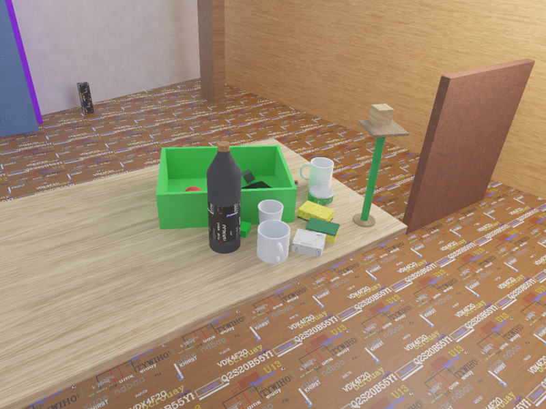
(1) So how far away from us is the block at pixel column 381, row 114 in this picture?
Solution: It's about 115.3 cm away.
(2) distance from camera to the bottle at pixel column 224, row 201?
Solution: Its depth is about 107.9 cm.
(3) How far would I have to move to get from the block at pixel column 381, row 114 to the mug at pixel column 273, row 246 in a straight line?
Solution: Best guess: 45.8 cm.
